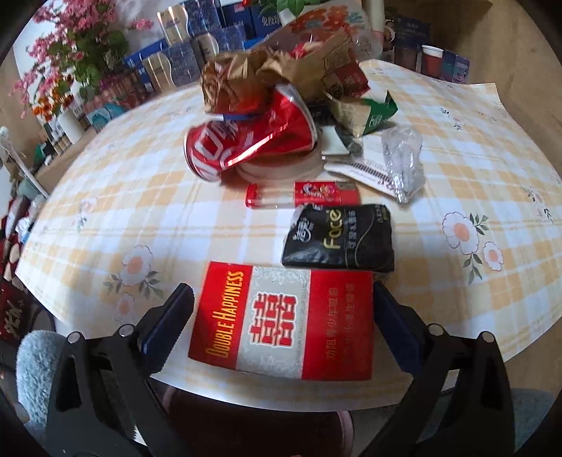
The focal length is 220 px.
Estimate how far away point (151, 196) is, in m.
0.199
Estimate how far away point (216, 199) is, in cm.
18.0
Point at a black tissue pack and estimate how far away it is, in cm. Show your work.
Pixel: (339, 237)
Edge pixels: (288, 232), (392, 239)
Span in the image = sqrt((392 - 288)**2 + (239 - 232)**2) = 104 px
Real span ~ 6.1 cm
Depth = focal length * real span / span in the image = 220 * 6.1 / 104 = 12.9 cm
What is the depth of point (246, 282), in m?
0.103
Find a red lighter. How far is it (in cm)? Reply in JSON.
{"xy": [302, 194], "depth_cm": 15.7}
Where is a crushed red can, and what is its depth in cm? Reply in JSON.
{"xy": [249, 144], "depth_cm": 14.3}
